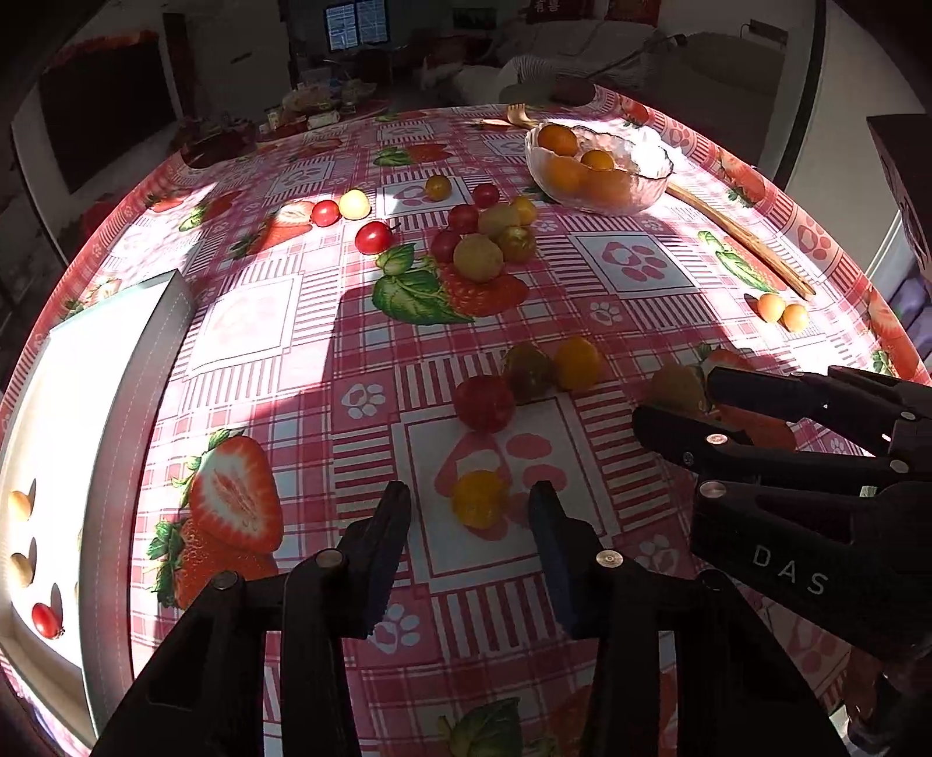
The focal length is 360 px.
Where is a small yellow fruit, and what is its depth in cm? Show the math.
Position in the image: (478, 497)
Endpoints: (451, 499), (508, 499)
Size in the image = 508 − 451 = 57 px
True size ≈ 1.9 cm
Depth = focal length × true size / size in the image = 360 × 1.9 / 57 = 12.0 cm
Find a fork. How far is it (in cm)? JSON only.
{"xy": [518, 117], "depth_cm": 39.9}
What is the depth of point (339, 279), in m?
0.20
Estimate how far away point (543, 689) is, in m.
0.09
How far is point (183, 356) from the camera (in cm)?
17.0
